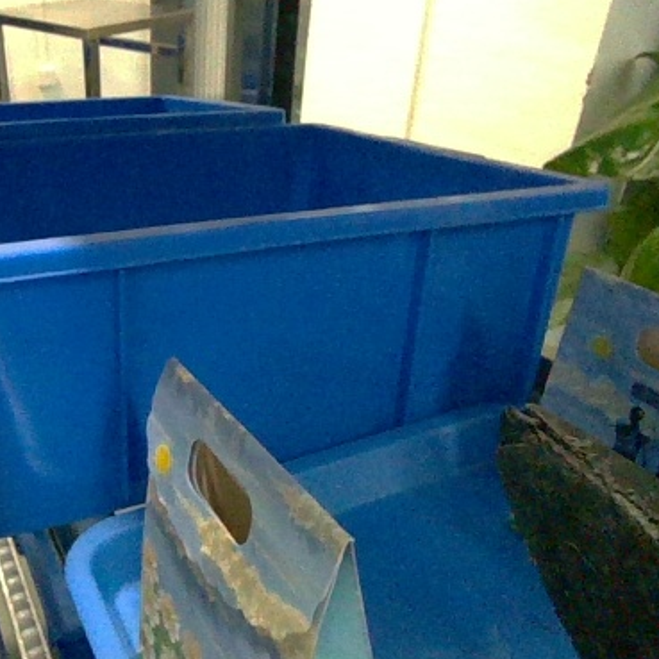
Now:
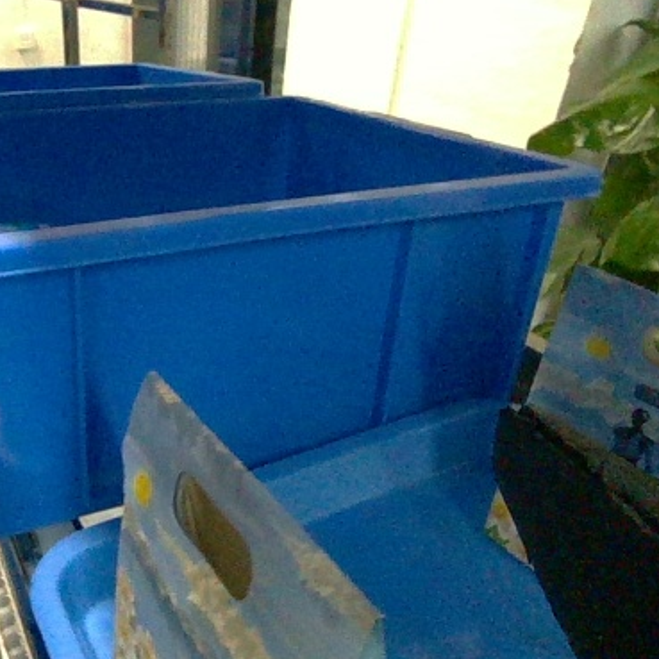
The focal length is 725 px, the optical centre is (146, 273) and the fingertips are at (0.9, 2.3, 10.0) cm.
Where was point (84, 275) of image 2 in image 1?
[127, 277]
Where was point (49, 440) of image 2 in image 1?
[90, 432]
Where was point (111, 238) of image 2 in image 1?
[150, 242]
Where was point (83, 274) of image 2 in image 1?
[125, 275]
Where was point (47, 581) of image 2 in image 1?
[81, 563]
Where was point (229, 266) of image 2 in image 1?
[258, 270]
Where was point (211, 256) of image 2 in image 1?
[242, 260]
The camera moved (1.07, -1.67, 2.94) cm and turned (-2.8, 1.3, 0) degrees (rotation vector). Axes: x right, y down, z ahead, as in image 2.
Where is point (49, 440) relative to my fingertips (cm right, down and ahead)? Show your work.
In image 1: (90, 432)
Lens distortion: small
Corrected for the turn = (90, 432) rotated by (2.8, -1.3, 0) degrees = (74, 396)
Disparity in y = 396 − 440 = -44 px
Pixels from centre = 396 − 273 = 123 px
Depth = (focal length × move down − pixels from centre × move ahead) / disparity = (725 × (-1.67) − 123 × 2.94) / (-44) = (-1210.75 − 361.62) / (-44) = -1572.37 / (-44) = 35.7 cm
Right of the camera = (x − centre x) × depth / focal length = (49 − 146) × 35.7 / 725 = -4.8 cm
Down from the camera = (y − centre y) × depth / focal length = (440 − 273) × 35.7 / 725 = 8.2 cm
Offset = (right, down, depth) − fingertips = (-4.8, 8.2, 35.7) − (0.9, 2.3, 10.0) = (-5.7, 5.9, 25.7) cm
Between the fingers? no
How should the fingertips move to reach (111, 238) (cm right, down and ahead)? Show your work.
In image 1: (150, 242)
Lens distortion: small
Corrected for the turn = (150, 242) rotated by (2.8, -1.3, 0) degrees = (134, 206)
Disparity in y = 206 − 238 = -32 px
Pixels from centre = 206 − 273 = -67 px
Depth = (focal length × move down − pixels from centre × move ahead) / disparity = (725 × (-1.67) − (-67) × 2.94) / (-32) = (-1210.75 − (-196.98)) / (-32) = -1013.77 / (-32) = 31.7 cm
Right of the camera = (x − centre x) × depth / focal length = (111 − 146) × 31.7 / 725 = -1.5 cm
Down from the camera = (y − centre y) × depth / focal length = (238 − 273) × 31.7 / 725 = -1.5 cm
Offset = (right, down, depth) − fingertips = (-1.5, -1.5, 31.7) − (0.9, 2.3, 10.0) = (-2.4, -3.8, 21.7) cm
Between the fingers? no
